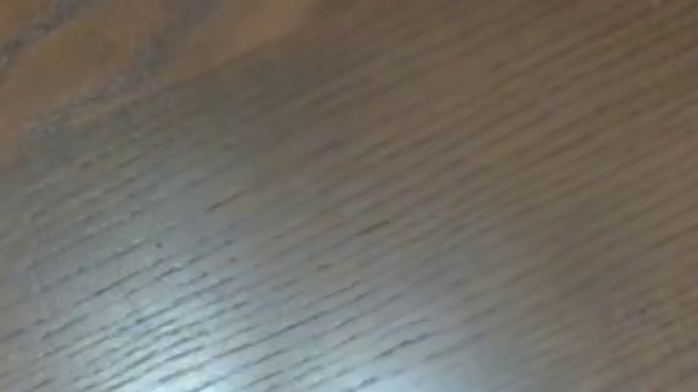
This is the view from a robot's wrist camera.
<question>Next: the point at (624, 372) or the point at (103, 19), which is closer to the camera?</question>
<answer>point at (103, 19)</answer>
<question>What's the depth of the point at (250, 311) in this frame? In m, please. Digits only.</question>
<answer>0.195</answer>
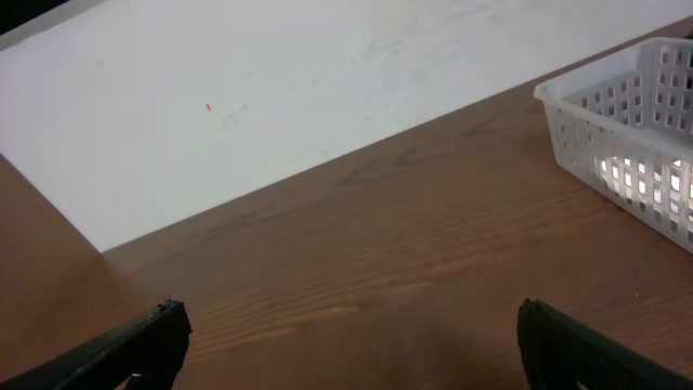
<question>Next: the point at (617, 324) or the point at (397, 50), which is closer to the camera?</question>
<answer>point at (617, 324)</answer>
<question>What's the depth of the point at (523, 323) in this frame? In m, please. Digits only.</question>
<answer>0.091</answer>
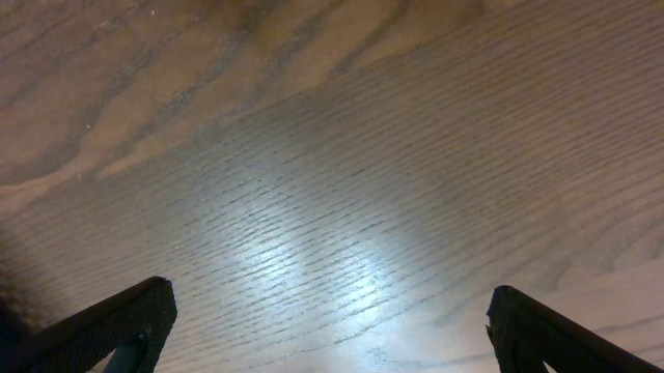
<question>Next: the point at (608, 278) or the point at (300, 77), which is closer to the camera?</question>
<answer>point at (300, 77)</answer>
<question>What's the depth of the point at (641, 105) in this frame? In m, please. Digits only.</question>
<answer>0.177</answer>
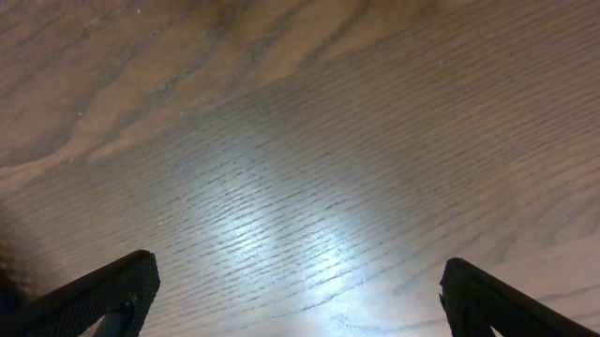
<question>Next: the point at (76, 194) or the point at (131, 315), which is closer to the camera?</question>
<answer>point at (131, 315)</answer>
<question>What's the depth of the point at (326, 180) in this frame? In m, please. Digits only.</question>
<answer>0.196</answer>
